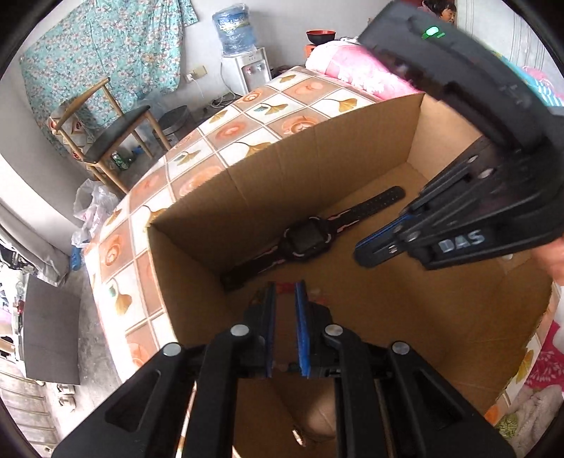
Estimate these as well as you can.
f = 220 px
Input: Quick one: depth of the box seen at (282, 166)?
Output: About 6.6 in.
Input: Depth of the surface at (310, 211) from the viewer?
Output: Roughly 8.8 in from the viewpoint.
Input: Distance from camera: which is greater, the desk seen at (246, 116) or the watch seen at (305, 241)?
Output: The desk is further away.
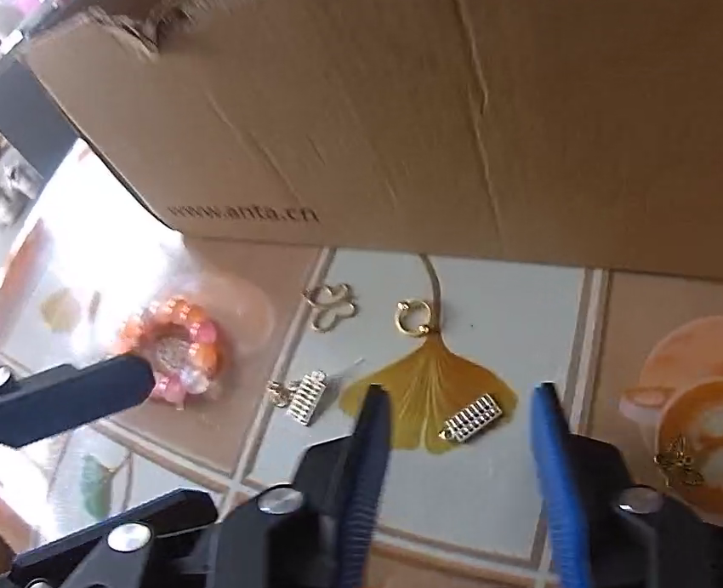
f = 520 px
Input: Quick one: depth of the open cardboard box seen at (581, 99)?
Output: About 3.7 in.
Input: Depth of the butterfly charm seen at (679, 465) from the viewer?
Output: Roughly 4.4 in from the viewpoint.
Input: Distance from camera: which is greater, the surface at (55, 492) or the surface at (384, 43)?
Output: The surface at (55, 492) is further away.
